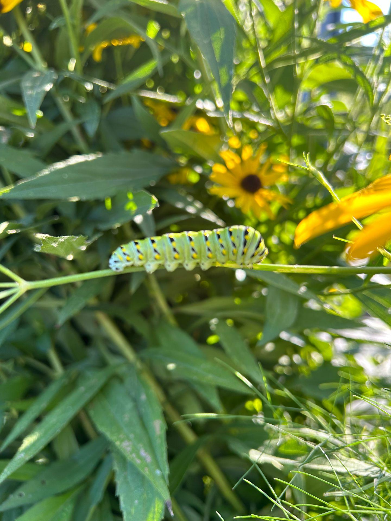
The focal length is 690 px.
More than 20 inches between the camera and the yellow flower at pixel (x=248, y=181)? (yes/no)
No
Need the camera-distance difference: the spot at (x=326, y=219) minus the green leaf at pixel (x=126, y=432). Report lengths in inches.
Approximately -3.3 inches
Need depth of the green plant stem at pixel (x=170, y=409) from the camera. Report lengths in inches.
Approximately 15.8 inches
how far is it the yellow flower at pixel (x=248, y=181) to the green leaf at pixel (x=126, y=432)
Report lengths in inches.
Approximately 6.1 inches
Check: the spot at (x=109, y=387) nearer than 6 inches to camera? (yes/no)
No
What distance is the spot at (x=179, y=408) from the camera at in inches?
Approximately 15.9 inches
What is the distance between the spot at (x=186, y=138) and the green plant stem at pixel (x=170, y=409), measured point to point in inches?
Approximately 6.1 inches
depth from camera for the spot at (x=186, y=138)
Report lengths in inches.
Approximately 15.0 inches
